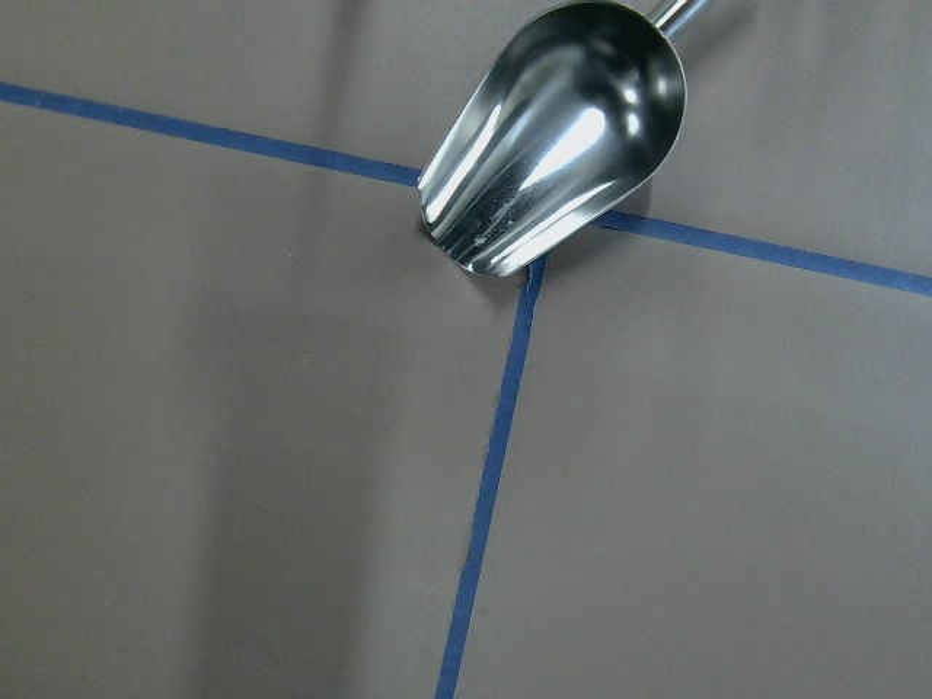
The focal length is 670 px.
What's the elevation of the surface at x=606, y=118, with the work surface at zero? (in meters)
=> 0.025
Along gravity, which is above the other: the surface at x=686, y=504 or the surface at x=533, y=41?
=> surface at x=533, y=41
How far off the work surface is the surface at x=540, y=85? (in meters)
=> 0.024
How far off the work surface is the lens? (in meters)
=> 0.371
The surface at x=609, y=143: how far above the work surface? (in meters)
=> 0.026
